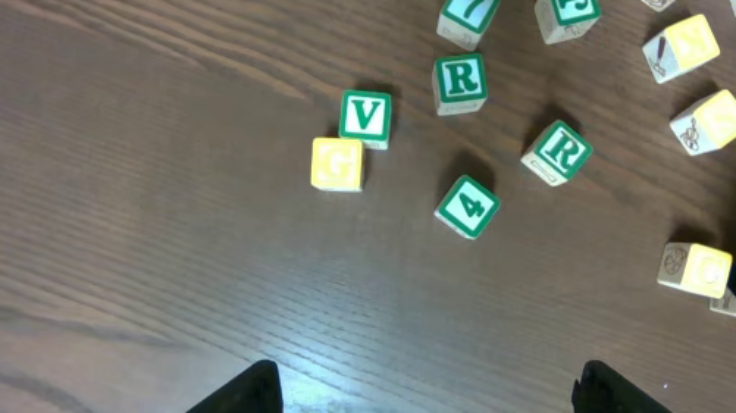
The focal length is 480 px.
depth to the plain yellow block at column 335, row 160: 0.294 meters
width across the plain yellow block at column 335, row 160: 0.031 meters
